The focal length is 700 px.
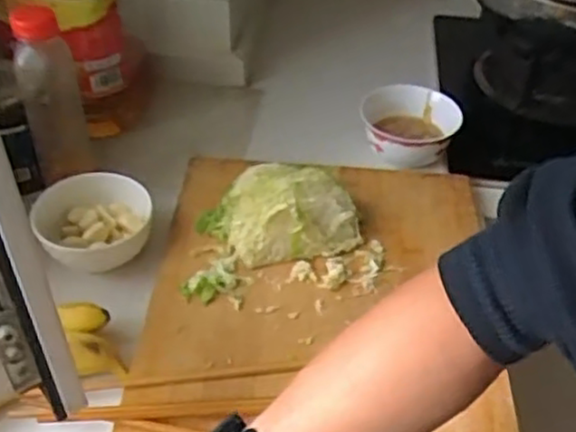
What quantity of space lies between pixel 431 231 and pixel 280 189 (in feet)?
0.57

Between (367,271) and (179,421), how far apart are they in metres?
0.25

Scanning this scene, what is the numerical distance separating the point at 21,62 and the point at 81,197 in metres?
0.14

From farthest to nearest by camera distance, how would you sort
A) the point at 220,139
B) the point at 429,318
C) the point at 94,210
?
the point at 220,139
the point at 94,210
the point at 429,318

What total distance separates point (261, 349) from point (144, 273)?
0.19 meters

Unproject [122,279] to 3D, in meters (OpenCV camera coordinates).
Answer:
(-0.170, 0.067, 0.735)

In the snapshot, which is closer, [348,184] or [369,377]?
[369,377]

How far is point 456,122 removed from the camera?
88.7cm

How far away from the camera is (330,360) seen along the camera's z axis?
354mm

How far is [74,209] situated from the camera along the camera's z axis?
2.473 feet

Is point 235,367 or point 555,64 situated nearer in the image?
point 235,367

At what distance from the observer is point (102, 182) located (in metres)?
0.75

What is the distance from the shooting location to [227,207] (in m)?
0.75

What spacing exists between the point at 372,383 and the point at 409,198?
476 millimetres

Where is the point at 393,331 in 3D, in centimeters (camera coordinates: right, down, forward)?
(5.2, 5.7, 34.2)

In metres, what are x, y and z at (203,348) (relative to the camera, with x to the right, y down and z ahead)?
(-0.075, 0.119, 0.624)

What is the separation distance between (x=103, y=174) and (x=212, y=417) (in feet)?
0.99

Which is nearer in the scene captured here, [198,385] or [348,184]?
[198,385]

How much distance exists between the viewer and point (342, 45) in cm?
127.0

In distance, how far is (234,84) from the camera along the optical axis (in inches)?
40.09

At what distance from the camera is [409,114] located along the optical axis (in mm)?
913

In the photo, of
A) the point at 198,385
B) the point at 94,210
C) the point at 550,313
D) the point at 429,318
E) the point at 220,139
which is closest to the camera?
the point at 550,313

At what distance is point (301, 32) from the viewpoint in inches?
48.73
